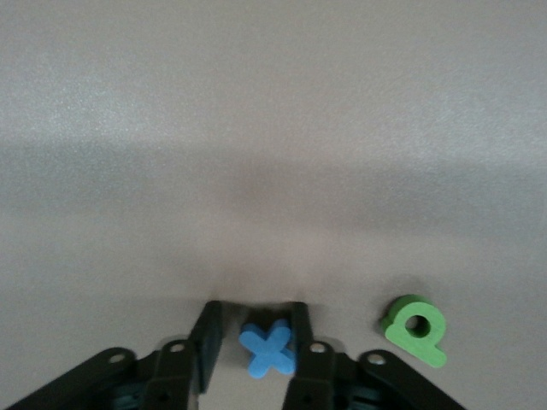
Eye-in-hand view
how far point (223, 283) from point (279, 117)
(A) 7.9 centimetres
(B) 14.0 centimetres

A

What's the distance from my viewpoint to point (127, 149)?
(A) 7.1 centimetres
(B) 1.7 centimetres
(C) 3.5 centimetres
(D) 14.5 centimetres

D

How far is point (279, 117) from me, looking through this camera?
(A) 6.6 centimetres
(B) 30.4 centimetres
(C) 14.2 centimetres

C

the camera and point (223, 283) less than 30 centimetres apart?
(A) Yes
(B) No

A

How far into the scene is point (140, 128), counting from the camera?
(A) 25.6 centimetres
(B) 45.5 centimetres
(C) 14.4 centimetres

C

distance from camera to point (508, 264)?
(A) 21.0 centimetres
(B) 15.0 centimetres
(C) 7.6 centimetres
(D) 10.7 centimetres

B

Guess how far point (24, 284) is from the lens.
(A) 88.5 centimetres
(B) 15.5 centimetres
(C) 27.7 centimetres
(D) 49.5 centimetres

B

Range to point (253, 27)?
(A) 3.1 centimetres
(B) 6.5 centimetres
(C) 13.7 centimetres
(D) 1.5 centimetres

C

